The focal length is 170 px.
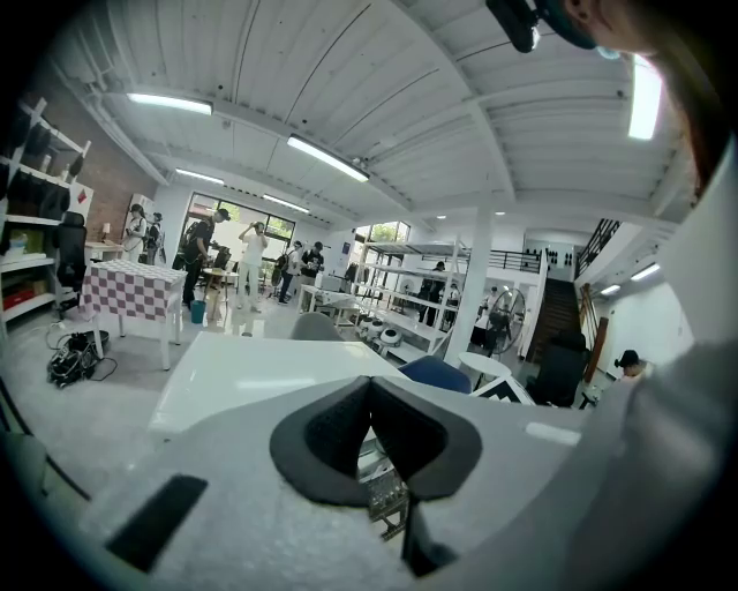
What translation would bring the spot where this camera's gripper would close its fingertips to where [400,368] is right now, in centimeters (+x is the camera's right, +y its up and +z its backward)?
(15.4, -36.4, -74.7)

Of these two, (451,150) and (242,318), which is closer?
(451,150)

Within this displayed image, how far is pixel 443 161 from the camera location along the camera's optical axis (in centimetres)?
195.8

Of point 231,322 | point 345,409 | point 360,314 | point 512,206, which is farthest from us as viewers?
point 360,314

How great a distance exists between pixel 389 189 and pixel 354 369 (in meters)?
3.34

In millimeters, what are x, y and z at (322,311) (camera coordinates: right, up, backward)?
(-846, -384, -3011)

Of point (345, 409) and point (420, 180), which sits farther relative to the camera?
point (420, 180)

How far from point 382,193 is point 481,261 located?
2.06m

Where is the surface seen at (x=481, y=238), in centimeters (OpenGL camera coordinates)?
(169.0, 77.6, -231.4)

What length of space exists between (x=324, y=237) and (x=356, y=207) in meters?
1.51

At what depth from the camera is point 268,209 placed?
4.34 metres

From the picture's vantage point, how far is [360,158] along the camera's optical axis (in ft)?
6.25

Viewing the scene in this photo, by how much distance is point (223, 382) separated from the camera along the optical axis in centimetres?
17.9

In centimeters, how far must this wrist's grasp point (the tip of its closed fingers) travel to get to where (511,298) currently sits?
227.3

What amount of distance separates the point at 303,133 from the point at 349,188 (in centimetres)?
159.8

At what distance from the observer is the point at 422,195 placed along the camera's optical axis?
301.7 centimetres

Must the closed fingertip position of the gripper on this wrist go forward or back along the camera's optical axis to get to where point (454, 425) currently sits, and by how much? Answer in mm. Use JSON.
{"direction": "back", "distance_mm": 58}

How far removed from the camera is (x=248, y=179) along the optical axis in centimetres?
294.4

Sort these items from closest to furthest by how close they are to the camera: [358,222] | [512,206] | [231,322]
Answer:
[512,206] → [231,322] → [358,222]

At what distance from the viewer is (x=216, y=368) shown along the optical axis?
0.648 feet

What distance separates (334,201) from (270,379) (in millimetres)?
4667

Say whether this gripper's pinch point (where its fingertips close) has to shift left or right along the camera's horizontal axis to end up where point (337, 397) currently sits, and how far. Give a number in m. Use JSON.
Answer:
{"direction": "left", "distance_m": 0.024}

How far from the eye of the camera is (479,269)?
2.31 metres

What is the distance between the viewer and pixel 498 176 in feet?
5.94

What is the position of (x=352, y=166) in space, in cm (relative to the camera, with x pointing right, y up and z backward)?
(-23.9, 166.9, -206.8)

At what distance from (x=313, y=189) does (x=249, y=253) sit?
2093mm

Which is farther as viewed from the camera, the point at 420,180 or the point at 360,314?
the point at 360,314
